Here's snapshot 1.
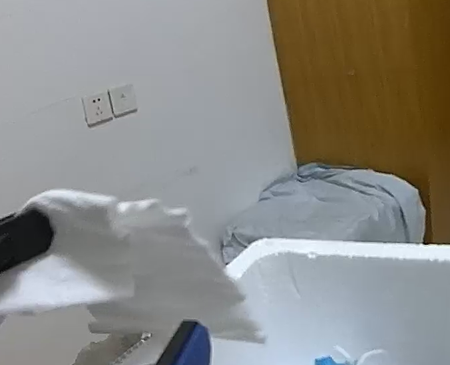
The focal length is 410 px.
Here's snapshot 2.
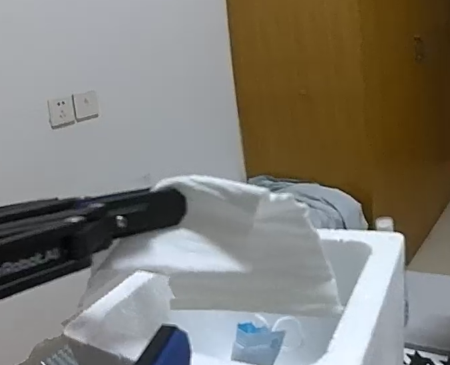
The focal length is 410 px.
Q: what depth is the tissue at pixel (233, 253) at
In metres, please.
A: ~0.21 m
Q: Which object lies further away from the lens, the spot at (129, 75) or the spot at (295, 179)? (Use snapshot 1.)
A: the spot at (295, 179)
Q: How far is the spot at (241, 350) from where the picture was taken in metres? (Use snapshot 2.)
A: ~0.29 m
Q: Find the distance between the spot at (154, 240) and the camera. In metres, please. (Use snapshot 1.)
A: ~0.15 m
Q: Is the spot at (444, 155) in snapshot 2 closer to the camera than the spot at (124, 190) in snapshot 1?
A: no
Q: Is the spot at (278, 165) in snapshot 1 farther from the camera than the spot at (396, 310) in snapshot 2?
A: yes
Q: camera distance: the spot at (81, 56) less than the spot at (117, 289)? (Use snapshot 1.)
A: no
